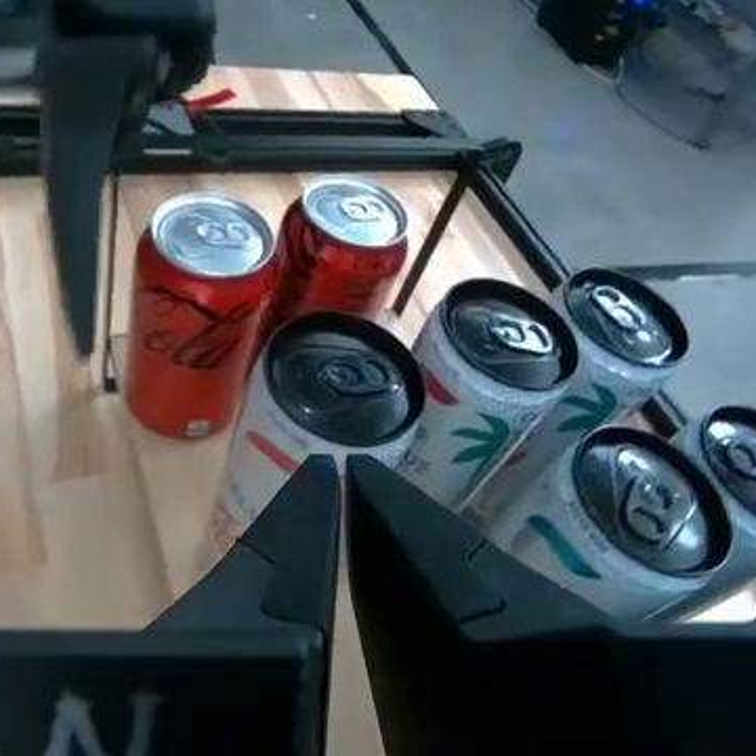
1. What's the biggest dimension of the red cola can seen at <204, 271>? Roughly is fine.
12 centimetres.
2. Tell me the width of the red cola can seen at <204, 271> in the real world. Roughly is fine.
6 centimetres.
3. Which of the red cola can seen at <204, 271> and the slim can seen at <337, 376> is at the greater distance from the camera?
The red cola can.
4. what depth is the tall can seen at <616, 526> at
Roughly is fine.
21 centimetres.
